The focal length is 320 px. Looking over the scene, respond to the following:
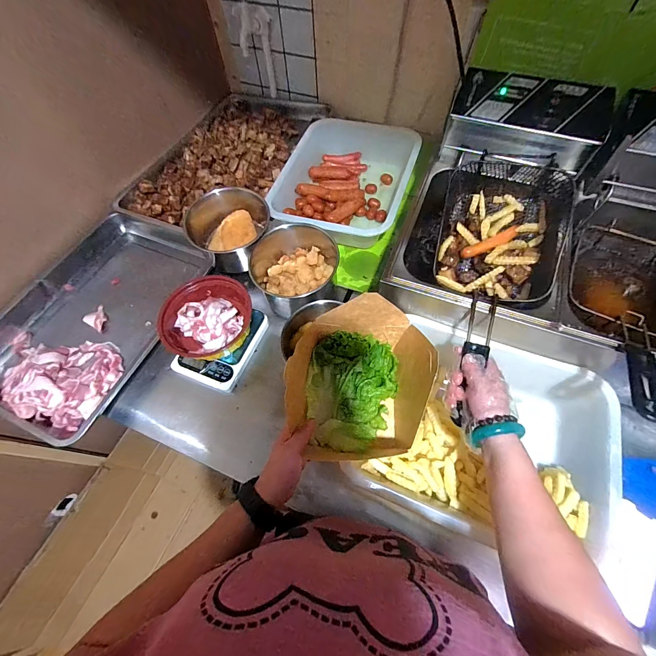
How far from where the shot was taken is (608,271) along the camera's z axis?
61.3 cm

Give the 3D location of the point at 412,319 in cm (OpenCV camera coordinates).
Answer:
(15.2, -1.4, 57.8)

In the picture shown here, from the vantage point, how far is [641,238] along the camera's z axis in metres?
0.606

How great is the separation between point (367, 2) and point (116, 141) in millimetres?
712

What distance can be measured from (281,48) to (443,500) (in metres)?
1.185

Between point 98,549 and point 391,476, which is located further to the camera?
point 98,549

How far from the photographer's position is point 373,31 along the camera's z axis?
0.820m

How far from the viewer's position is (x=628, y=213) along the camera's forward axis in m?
0.610

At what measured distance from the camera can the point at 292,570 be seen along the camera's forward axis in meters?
0.240

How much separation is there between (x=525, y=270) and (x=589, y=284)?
0.161 metres

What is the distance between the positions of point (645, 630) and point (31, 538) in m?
1.415

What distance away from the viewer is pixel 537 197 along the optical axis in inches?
22.43

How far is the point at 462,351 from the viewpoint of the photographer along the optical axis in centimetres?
47.9

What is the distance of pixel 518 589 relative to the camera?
31.3 cm

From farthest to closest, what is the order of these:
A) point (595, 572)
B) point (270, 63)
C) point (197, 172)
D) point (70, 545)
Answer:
point (70, 545), point (270, 63), point (197, 172), point (595, 572)

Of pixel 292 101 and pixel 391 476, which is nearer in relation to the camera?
pixel 391 476

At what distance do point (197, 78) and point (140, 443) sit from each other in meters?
1.223

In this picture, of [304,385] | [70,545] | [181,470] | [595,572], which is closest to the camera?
[595,572]

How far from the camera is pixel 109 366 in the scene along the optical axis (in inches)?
24.69

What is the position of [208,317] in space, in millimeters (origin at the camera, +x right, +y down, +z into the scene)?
(-218, -20, 585)

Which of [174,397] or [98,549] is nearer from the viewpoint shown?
[174,397]

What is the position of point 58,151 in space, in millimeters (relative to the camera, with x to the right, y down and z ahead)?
(-572, -375, 679)

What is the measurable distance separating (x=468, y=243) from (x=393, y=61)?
0.623 m
